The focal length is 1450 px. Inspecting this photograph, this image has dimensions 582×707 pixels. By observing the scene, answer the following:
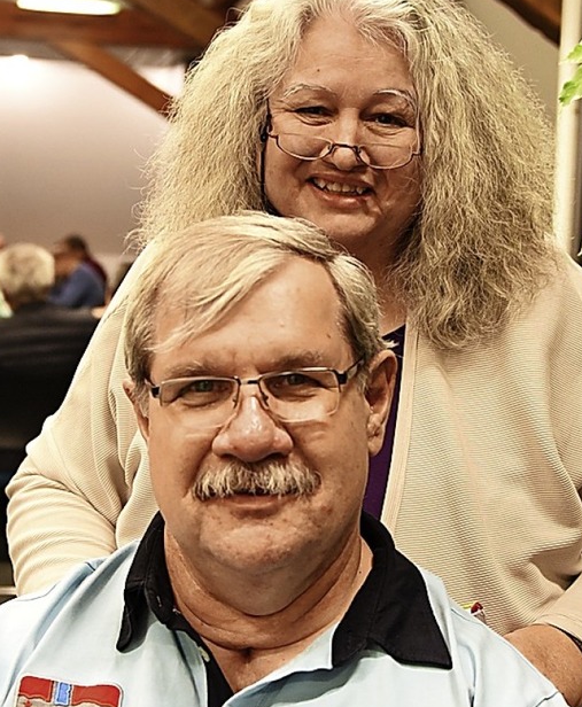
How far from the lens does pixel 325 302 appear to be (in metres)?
1.41

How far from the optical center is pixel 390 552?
4.88ft

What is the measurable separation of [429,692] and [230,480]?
10.9 inches

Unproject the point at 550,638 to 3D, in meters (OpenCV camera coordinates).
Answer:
(0.30, 0.33, 1.69)

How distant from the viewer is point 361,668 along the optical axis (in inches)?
54.9

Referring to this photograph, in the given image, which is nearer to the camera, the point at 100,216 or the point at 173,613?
the point at 173,613

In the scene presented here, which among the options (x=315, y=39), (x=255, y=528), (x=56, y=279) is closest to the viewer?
(x=255, y=528)

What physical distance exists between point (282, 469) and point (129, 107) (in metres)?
5.21

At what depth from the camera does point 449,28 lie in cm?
184

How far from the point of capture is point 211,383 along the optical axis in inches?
54.3

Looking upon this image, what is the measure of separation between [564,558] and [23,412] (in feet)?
13.2

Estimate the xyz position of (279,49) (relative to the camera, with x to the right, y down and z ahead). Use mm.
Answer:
(-14, -382, 1836)

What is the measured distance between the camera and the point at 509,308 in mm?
1871

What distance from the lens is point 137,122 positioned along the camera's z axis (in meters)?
6.36

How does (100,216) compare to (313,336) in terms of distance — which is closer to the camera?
(313,336)

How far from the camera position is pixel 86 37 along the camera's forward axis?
638cm

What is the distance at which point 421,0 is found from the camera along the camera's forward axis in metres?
1.85

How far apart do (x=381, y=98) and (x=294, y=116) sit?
0.36 feet

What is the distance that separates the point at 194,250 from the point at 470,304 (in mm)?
530

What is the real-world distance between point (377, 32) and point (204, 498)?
711mm

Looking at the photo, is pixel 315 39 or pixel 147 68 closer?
pixel 315 39

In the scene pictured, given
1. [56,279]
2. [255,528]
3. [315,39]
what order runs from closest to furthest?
[255,528] < [315,39] < [56,279]

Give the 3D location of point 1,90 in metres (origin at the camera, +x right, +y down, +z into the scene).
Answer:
(-1.26, -1.15, 6.39)
